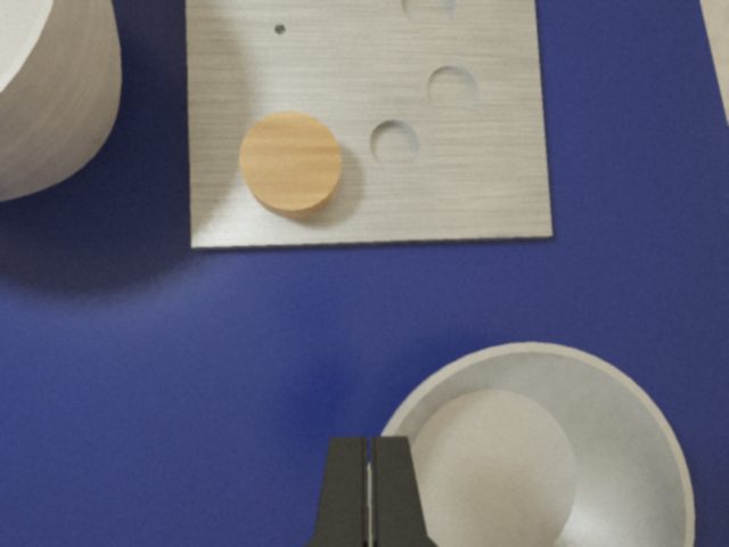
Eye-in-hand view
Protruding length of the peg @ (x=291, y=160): 0.019 meters
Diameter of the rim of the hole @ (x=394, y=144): 0.025 meters
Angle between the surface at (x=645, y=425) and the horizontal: 72°
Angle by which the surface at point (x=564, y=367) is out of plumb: 25°
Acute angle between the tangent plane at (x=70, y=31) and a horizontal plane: 88°
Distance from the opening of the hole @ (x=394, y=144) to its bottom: 0.006 meters
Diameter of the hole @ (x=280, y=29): 0.005 meters
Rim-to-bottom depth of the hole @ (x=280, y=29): 0.004 meters
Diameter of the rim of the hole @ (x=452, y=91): 0.027 meters
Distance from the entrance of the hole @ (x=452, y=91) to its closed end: 0.003 meters
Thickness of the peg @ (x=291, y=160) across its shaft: 0.044 meters
